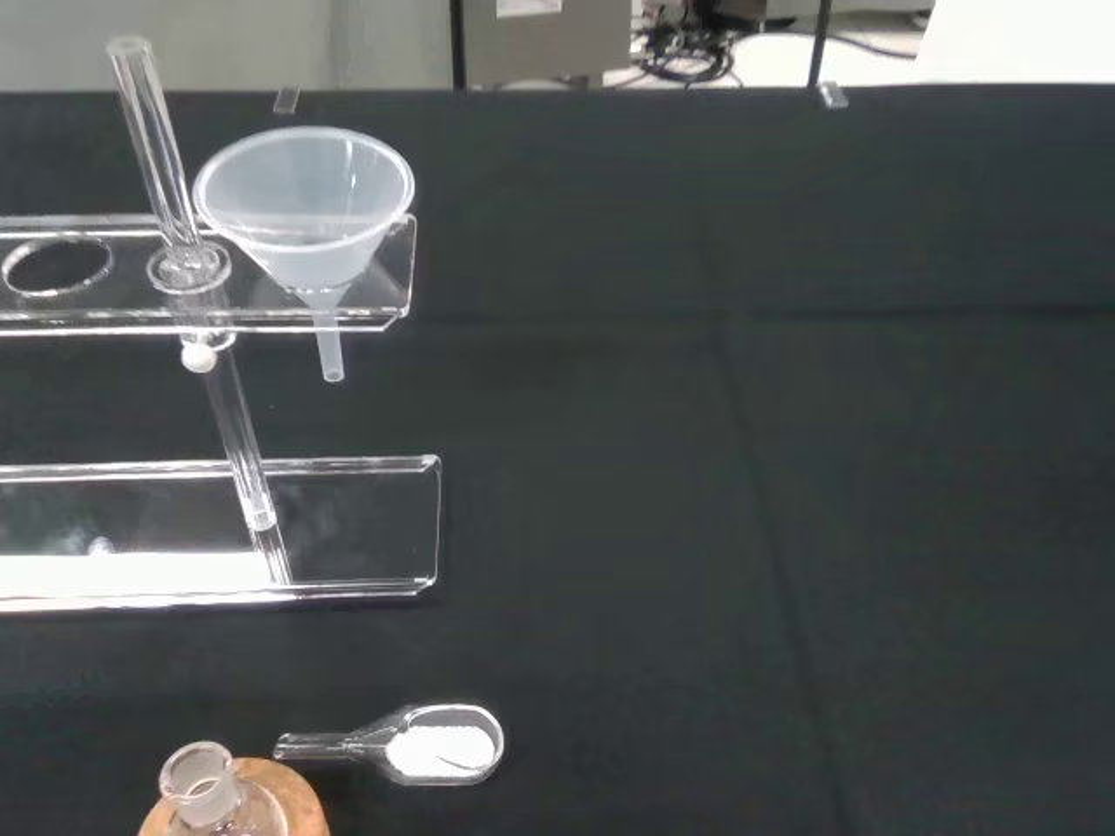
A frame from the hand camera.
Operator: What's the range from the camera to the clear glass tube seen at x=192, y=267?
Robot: 468 mm.
